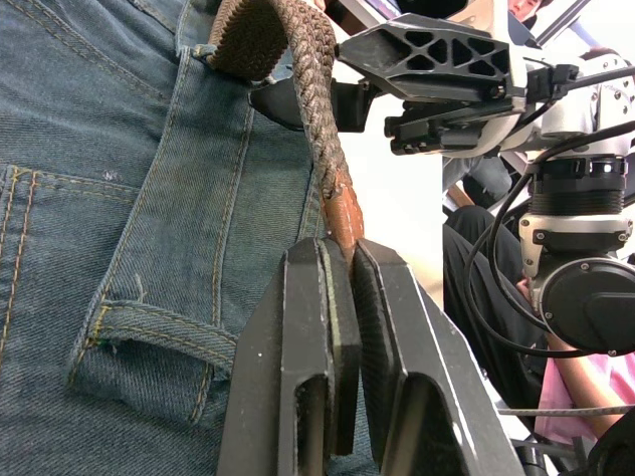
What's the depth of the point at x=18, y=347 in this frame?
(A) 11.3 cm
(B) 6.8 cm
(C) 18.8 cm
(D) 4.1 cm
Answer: A
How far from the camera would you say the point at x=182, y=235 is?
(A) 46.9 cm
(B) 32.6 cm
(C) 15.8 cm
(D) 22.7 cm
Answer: C
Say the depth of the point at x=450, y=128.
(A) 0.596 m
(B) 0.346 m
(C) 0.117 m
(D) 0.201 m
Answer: D
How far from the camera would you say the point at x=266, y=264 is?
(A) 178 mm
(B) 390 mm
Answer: A
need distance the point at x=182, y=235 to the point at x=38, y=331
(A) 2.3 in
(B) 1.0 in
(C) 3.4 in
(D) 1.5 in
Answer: A
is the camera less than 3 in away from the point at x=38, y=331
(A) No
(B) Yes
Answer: A
